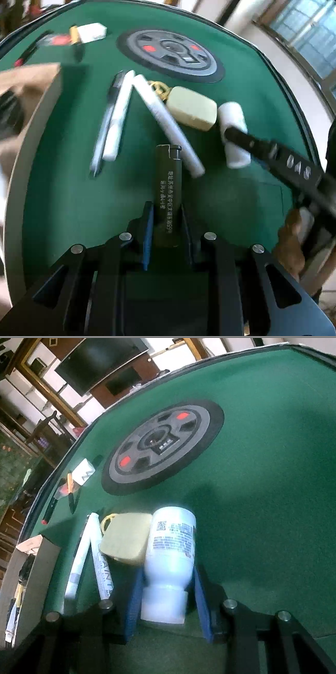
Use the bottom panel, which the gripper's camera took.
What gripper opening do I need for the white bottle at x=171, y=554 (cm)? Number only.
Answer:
3.2
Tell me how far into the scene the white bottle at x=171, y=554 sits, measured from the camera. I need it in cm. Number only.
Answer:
11.4
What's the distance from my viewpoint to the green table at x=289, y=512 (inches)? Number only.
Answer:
4.5
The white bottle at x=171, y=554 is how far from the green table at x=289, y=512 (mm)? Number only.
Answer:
92
